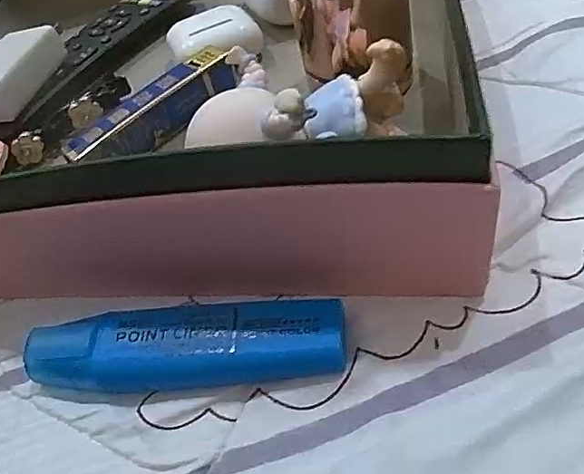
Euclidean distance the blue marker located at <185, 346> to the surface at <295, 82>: 13.6 cm
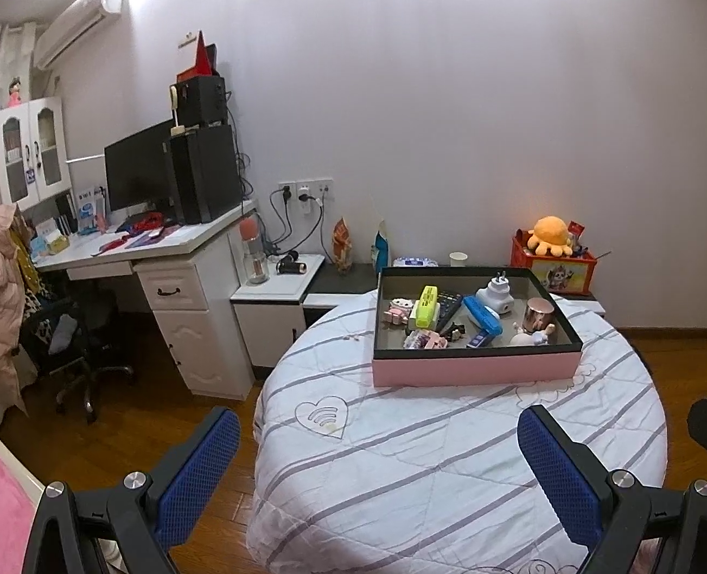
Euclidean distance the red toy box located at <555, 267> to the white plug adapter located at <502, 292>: 81.9 cm
